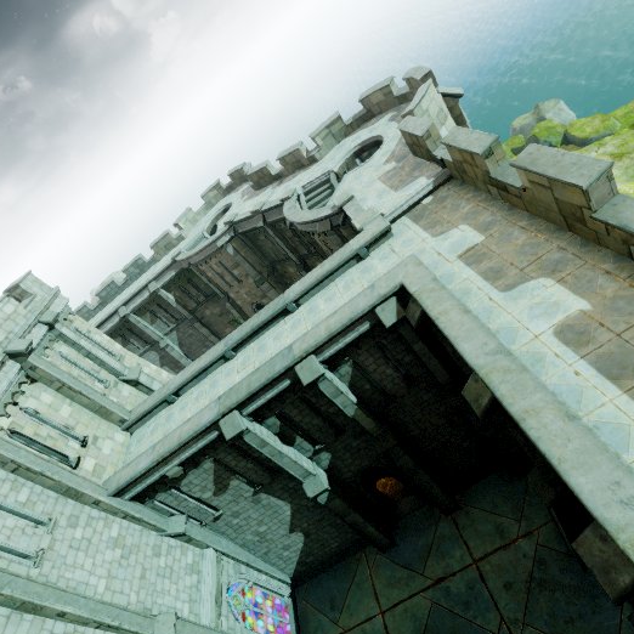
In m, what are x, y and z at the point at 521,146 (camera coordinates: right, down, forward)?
(15.09, -12.70, 28.49)

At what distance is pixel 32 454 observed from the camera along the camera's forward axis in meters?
12.4

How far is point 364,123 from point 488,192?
561 inches

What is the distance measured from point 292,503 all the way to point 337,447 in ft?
11.2

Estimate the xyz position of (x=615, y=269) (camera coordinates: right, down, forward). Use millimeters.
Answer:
(6158, -1026, 8222)

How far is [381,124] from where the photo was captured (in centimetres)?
2172

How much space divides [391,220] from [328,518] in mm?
12689

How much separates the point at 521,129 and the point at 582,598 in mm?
33897

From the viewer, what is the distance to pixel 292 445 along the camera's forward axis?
1470 centimetres

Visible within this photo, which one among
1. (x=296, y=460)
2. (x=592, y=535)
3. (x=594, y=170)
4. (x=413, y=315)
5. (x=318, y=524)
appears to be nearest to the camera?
(x=592, y=535)

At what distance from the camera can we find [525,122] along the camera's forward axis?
33.5 metres

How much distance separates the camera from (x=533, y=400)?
6.99 m

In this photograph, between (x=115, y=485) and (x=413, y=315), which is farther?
(x=115, y=485)

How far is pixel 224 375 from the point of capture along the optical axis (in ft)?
50.0

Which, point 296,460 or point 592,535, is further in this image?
point 296,460

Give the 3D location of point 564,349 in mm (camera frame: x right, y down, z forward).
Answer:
(4828, 597, 7855)

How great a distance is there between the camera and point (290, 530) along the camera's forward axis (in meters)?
17.3

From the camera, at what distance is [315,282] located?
14.5m

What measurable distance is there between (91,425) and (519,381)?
609 inches

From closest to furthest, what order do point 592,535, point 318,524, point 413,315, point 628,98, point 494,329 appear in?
point 592,535
point 494,329
point 413,315
point 318,524
point 628,98

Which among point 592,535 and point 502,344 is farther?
point 502,344

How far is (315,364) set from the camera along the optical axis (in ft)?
39.6

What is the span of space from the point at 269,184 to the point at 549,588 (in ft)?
86.3
